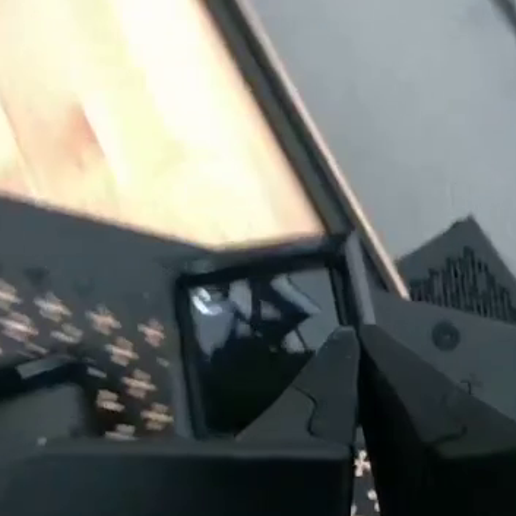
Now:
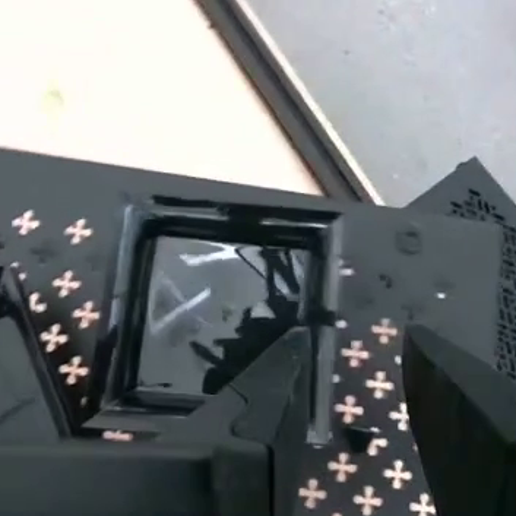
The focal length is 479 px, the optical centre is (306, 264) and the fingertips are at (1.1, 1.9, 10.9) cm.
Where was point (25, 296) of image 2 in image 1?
[82, 360]
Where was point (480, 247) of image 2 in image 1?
[508, 348]
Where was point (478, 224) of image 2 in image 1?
[504, 327]
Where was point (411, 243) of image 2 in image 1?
[448, 340]
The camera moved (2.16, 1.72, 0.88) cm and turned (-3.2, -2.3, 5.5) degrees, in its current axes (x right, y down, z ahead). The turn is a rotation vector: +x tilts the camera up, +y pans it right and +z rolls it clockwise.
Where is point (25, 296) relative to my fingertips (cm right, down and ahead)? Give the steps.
Match in image 1: (82, 360)
Lens distortion: small
With the camera's turn undone = (82, 360) rotated by (3.2, 2.3, -5.5) degrees = (116, 351)
Shift in x = 116 - 25 = 91 px
Pixels from centre = 116 - 306 = -190 px
Depth = (focal length * move right - pixels from centre * move ahead) / shift = (479 * 2.16 - (-190) * 0.88) / 91 = (1034.64 - (-167.2)) / 91 = 1201.84 / 91 = 13.2 cm
Right of the camera = (x - centre x) * depth / focal length = (25 - 306) * 13.2 / 479 = -7.7 cm
Down from the camera = (y - centre y) * depth / focal length = (296 - 264) * 13.2 / 479 = 0.9 cm
Offset = (right, down, depth) - fingertips = (-7.7, 0.9, 13.2) - (1.1, 1.9, 10.9) = (-8.8, -1.0, 2.3) cm
Would the fingertips close on that exact spot? no
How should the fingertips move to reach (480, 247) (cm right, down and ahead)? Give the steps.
Match in image 1: (508, 348)
Lens distortion: small
With the camera's turn undone = (508, 348) rotated by (3.2, 2.3, -5.5) degrees = (535, 301)
Shift in x = 535 - 480 = 55 px
Pixels from centre = 535 - 306 = 229 px
Depth = (focal length * move right - pixels from centre * move ahead) / shift = (479 * 2.16 - 229 * 0.88) / 55 = (1034.64 - 201.52) / 55 = 833.12 / 55 = 15.1 cm
Right of the camera = (x - centre x) * depth / focal length = (480 - 306) * 15.1 / 479 = 5.5 cm
Down from the camera = (y - centre y) * depth / focal length = (247 - 264) * 15.1 / 479 = -0.5 cm
Offset = (right, down, depth) - fingertips = (5.5, -0.5, 15.1) - (1.1, 1.9, 10.9) = (4.4, -2.4, 4.2) cm
Would the fingertips close on that exact spot? no
